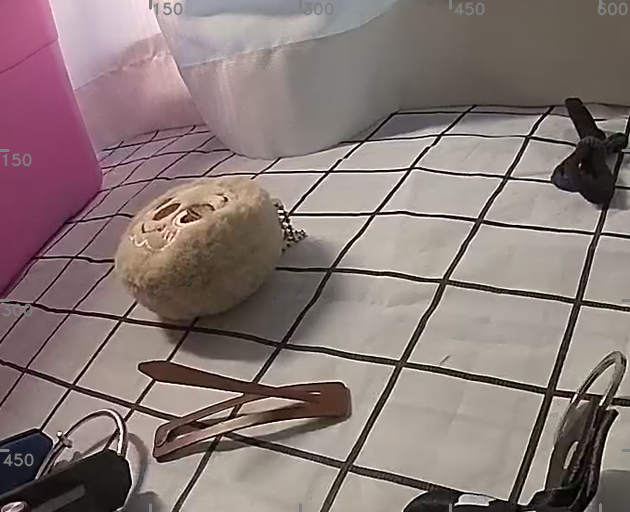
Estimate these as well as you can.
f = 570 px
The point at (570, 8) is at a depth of 27.8 cm.
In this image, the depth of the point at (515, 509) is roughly 9.2 cm.
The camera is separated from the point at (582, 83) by 29.3 cm.
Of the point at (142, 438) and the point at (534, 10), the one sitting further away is the point at (534, 10).
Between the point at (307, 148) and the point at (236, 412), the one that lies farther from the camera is the point at (307, 148).
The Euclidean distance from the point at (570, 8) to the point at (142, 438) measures 29.3 cm.
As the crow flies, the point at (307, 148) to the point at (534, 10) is 15.0 cm.
